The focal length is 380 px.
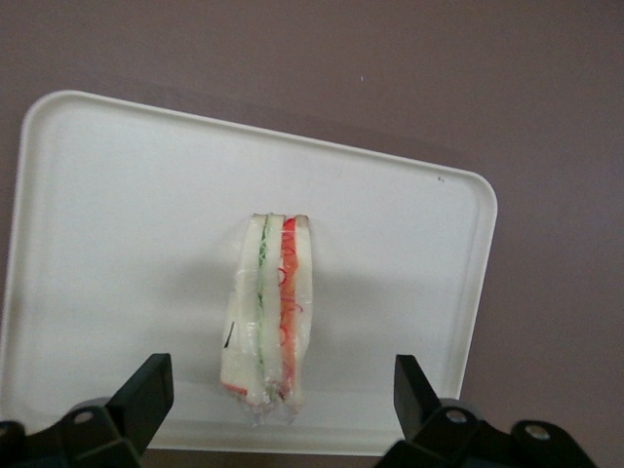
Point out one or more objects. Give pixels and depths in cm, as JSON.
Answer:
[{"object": "tray", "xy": [116, 196], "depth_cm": 28.1}]

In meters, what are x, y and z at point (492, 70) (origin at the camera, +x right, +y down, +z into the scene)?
(0.157, -0.148, 0.330)

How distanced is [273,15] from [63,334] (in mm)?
293

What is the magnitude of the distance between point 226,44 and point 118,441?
0.920 feet

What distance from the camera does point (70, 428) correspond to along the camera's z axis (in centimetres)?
10.0

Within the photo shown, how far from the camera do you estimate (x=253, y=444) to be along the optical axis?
323mm

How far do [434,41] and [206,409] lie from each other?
36.2 cm

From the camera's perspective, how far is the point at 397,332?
0.338m

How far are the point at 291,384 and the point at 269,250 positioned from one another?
3.51 inches

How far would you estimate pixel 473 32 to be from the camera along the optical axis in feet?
1.062

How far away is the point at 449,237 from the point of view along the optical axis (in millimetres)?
337

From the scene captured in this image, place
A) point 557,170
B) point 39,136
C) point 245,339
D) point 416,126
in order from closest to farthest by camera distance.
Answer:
point 245,339 < point 39,136 < point 416,126 < point 557,170

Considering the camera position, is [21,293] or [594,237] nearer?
[21,293]

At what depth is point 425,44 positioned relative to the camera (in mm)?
317

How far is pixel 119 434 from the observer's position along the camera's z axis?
0.345ft

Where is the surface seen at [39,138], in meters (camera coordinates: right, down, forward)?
(-0.196, -0.072, 0.268)

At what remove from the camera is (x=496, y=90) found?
1.092 feet

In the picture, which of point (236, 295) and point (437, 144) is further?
point (437, 144)
